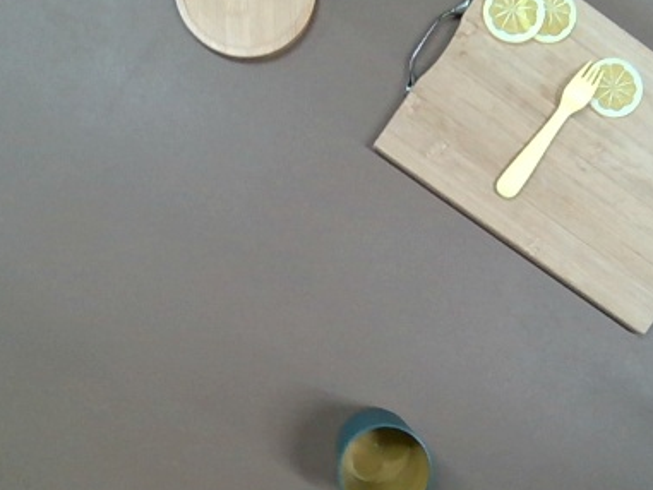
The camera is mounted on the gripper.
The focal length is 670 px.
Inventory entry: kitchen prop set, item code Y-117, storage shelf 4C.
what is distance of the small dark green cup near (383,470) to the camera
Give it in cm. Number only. 63.1
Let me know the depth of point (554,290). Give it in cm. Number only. 65.8
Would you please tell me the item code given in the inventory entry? Y-117
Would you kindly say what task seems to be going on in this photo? No task is clearly under way, though the kitchen items may be laid out for a robot or gripper to handle.
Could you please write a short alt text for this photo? A top-down view of a grey-brown surface with a cup, a round wooden item, and a board holding a yellow fork and lemon slices.
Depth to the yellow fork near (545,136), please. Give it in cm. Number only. 64.8
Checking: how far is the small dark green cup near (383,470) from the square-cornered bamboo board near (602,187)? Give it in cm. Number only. 35.2
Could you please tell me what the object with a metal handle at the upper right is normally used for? Cutting and preparing food
